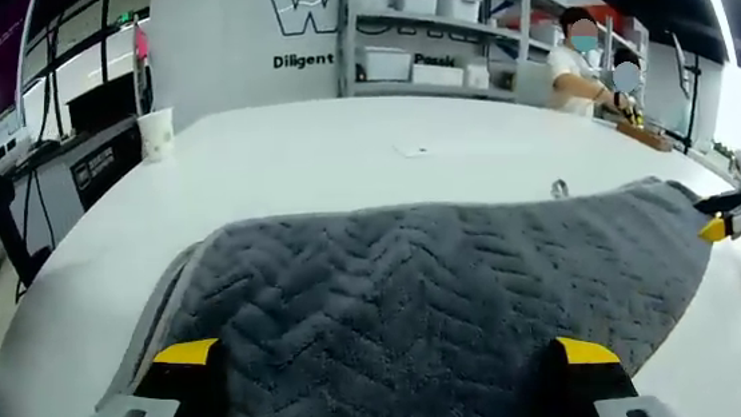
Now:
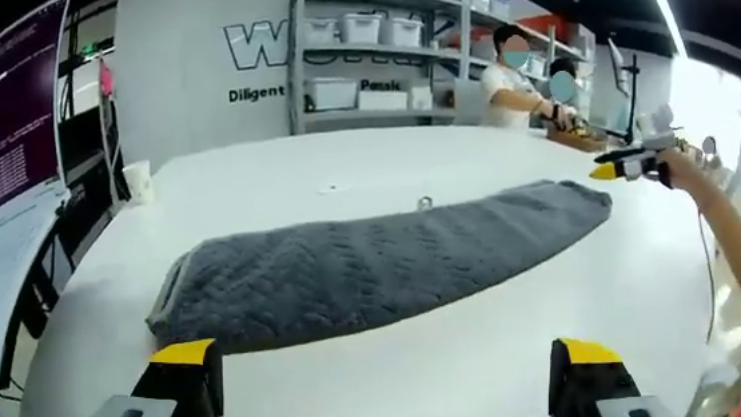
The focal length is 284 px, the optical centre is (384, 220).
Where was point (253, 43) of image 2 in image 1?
[300, 9]
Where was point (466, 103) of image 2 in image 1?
[527, 85]
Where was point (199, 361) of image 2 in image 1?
on the gripper
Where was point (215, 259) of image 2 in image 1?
[247, 262]
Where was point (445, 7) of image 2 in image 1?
out of view
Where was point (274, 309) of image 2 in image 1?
[405, 414]
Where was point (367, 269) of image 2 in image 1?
[552, 298]
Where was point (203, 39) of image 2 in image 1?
[246, 3]
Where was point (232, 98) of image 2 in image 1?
[277, 64]
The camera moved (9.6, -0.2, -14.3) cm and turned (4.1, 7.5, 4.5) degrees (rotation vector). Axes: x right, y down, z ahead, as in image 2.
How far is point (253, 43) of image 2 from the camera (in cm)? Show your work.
Match in image 1: (300, 9)
Lens distortion: too large to triangulate
Depth ≈ 198.8 cm
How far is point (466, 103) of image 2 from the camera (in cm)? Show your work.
Match in image 1: (527, 85)
Lens distortion: too large to triangulate
Depth ≈ 182.2 cm
